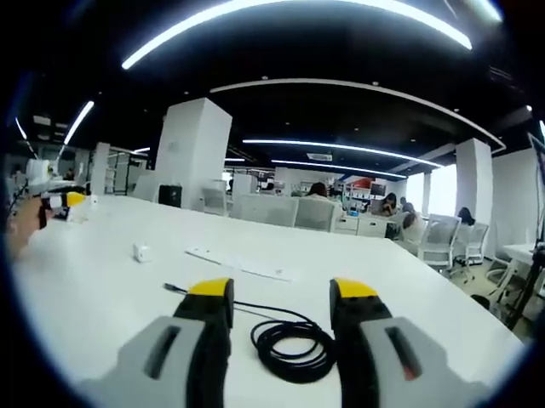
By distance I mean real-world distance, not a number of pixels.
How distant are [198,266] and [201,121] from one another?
126.75 inches

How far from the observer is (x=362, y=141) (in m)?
4.13

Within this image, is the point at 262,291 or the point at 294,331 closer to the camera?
the point at 294,331

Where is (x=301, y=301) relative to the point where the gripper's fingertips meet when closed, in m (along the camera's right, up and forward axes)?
(0.026, -0.114, 0.154)

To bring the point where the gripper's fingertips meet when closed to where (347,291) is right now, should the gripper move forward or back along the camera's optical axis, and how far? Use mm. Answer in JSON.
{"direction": "back", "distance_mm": 40}

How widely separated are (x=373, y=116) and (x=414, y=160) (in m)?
2.35

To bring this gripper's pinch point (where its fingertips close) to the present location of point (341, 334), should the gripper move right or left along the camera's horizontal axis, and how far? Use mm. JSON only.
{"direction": "right", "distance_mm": 19}

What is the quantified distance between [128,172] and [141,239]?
19.104 feet

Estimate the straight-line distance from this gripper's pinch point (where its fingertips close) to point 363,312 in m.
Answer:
0.07

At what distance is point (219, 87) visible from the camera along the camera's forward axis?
99.63 inches

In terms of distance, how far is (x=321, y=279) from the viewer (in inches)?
14.92

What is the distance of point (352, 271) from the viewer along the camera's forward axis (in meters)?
0.43

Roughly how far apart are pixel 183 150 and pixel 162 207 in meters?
2.19

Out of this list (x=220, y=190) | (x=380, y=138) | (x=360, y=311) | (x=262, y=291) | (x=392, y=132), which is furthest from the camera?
(x=380, y=138)

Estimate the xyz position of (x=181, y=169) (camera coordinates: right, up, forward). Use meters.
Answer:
(-1.746, 0.637, 2.824)

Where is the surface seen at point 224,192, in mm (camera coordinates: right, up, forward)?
(-822, 188, 2584)

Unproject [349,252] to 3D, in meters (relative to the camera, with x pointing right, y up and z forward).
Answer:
(0.255, -0.175, 0.606)

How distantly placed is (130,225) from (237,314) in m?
0.62

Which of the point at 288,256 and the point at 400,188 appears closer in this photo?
the point at 288,256

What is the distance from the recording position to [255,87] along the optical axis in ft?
8.48

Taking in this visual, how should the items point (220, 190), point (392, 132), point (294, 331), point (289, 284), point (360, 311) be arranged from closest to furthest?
1. point (360, 311)
2. point (294, 331)
3. point (289, 284)
4. point (220, 190)
5. point (392, 132)

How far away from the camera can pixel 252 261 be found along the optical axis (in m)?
0.45

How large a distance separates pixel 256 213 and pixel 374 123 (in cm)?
340.5

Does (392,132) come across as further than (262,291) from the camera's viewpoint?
Yes

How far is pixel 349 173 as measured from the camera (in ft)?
15.76

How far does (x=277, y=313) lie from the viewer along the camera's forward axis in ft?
0.79

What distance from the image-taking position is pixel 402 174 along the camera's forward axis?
4.58m
